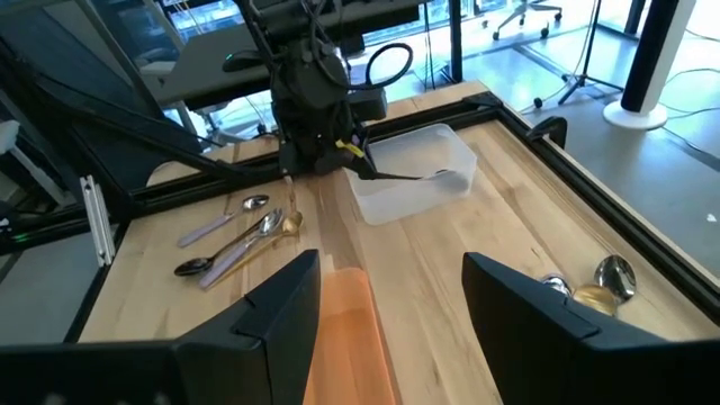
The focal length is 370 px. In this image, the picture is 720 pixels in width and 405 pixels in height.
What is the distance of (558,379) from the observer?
0.06m

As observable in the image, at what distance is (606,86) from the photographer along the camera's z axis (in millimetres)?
2345

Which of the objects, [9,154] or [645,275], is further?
[9,154]

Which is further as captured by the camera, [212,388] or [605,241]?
[605,241]

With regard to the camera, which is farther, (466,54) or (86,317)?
(466,54)

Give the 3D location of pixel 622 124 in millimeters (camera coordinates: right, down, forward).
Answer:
(1411, -428, 1993)

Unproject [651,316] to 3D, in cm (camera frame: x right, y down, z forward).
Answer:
(29.7, 12.0, 37.6)

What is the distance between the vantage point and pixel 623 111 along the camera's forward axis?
6.784 feet

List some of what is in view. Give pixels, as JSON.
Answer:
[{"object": "black spoon", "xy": [407, 178]}]

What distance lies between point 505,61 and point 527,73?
29.9 cm

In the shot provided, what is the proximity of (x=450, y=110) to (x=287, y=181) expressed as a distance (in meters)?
0.35

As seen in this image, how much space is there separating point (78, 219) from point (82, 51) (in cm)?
138.6

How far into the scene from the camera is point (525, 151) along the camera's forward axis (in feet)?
2.04

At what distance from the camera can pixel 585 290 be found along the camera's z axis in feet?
1.30

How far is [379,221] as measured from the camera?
1.822 ft

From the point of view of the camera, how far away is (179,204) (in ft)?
2.24

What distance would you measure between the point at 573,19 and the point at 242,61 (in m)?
3.34

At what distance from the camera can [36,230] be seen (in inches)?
27.03
